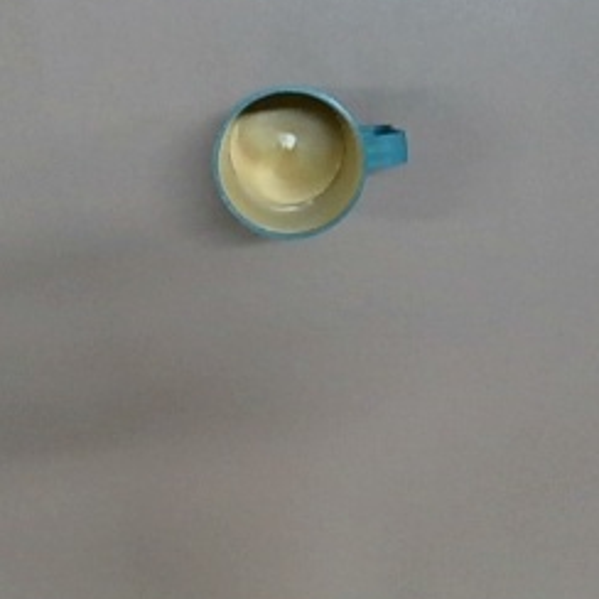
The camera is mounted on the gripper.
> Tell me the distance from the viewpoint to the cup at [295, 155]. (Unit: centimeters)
About 59.4 cm.
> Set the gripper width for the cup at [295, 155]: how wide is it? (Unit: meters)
It measures about 0.093 m.
